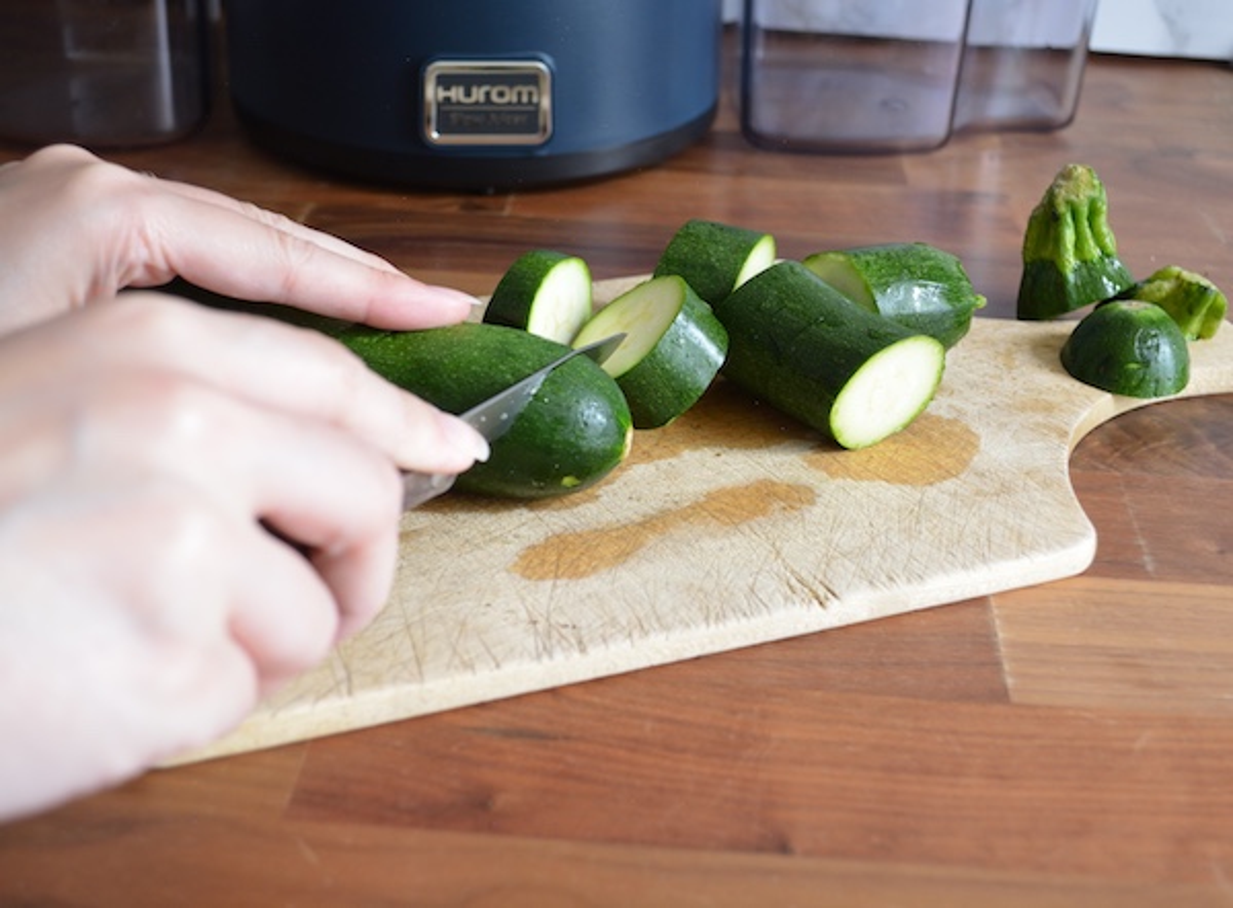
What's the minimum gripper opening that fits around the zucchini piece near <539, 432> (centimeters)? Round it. roughly 5cm
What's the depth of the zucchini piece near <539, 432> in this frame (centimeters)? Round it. roughly 68cm
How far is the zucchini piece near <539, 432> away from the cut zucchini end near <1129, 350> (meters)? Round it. roughly 0.22m
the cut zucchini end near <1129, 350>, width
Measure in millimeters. roughly 41mm
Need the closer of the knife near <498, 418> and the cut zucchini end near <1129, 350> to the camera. the knife
